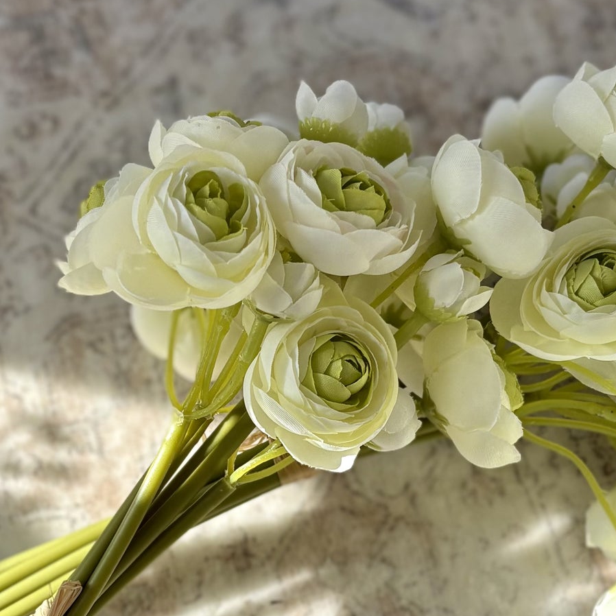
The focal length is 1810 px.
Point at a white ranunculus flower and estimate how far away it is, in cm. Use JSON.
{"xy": [173, 236], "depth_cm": 39.4}
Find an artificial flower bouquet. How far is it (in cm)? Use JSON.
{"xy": [359, 368], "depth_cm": 40.5}
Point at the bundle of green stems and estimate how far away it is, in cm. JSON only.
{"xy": [0, 602], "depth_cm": 47.2}
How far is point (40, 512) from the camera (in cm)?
50.6
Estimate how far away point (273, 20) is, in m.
0.564
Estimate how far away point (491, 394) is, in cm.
41.4
